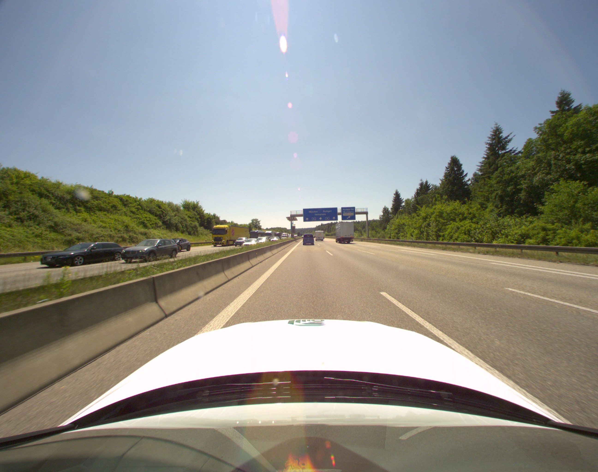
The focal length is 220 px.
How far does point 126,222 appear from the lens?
32.9 metres

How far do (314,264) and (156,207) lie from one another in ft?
156

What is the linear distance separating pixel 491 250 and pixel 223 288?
18335 millimetres

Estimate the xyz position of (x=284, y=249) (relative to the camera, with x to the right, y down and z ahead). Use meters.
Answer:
(-2.12, 1.62, 24.66)

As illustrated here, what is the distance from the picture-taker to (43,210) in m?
23.8

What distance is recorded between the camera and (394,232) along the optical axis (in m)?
45.2

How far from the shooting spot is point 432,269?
30.1 feet

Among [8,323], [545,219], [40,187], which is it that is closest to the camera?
[8,323]

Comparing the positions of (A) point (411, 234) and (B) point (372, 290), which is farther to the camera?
(A) point (411, 234)

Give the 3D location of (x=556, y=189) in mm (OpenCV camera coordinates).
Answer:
(21502, -3758, 18995)

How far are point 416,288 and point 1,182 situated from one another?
39399mm

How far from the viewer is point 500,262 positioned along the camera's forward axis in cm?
1099

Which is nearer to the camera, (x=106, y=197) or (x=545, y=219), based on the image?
(x=545, y=219)

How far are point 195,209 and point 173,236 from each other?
18.5 metres

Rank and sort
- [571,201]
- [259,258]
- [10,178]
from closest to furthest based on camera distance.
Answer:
[259,258], [571,201], [10,178]

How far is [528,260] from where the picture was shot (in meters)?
11.5

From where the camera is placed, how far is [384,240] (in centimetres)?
3995

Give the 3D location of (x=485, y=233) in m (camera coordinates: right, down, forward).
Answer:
(17.66, -0.10, 21.60)

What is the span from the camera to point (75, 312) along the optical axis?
2804 mm

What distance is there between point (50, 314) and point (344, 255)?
15.4 metres

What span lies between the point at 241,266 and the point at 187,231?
1854 inches

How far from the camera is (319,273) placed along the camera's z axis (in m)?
8.84

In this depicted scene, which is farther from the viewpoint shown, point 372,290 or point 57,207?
point 57,207
